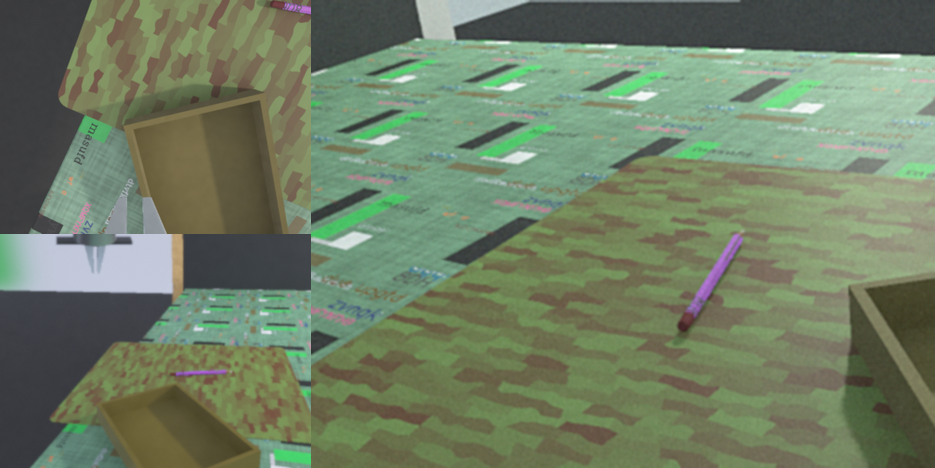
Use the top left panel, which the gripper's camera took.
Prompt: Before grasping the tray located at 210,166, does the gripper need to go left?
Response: no

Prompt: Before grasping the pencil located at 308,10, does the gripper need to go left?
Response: no

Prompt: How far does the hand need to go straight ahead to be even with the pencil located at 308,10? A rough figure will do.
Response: 0.24 m

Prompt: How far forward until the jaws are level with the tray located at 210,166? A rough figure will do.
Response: 0.19 m

